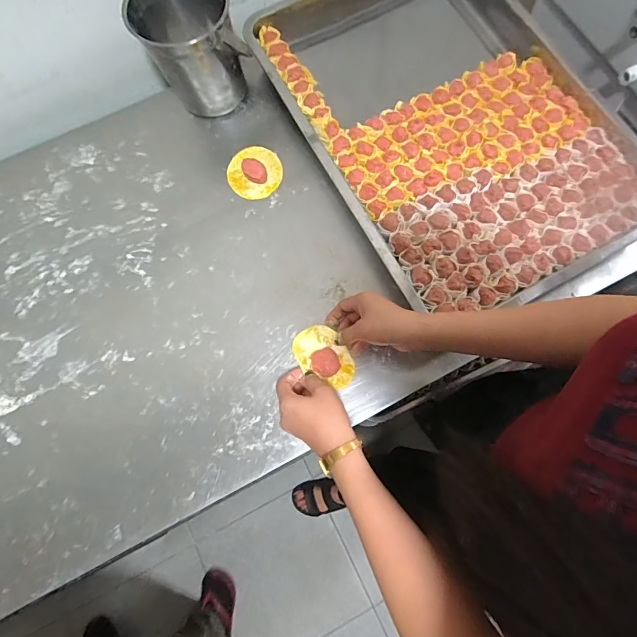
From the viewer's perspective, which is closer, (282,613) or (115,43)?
(115,43)

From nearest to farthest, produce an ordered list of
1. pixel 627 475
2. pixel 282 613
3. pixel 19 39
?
1. pixel 627 475
2. pixel 19 39
3. pixel 282 613

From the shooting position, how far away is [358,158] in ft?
1.860

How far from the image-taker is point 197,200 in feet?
2.016

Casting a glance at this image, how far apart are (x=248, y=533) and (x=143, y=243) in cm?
98.4

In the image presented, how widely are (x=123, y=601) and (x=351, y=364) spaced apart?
3.829ft

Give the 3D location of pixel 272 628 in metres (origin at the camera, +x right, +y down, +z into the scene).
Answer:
(-0.123, 0.896, 1.148)

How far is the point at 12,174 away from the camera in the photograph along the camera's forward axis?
67.0cm

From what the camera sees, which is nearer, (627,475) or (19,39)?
(627,475)

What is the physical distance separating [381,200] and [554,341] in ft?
0.960

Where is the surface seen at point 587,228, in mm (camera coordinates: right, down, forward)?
(361, -120, 496)

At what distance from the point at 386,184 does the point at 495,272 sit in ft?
0.628

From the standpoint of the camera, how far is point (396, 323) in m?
0.432

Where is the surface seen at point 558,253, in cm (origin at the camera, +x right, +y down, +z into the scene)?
(31.4, -8.5, 48.7)

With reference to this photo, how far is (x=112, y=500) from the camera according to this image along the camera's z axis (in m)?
0.514

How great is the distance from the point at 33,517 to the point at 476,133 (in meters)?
0.764

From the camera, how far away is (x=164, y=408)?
0.535 metres

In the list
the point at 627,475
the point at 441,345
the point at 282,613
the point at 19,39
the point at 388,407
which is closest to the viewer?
the point at 627,475

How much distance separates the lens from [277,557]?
1.210 meters

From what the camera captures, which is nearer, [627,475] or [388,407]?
[627,475]

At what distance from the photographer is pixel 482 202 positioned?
1.718 feet

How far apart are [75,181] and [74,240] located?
0.100 meters

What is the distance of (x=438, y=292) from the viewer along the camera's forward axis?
496mm
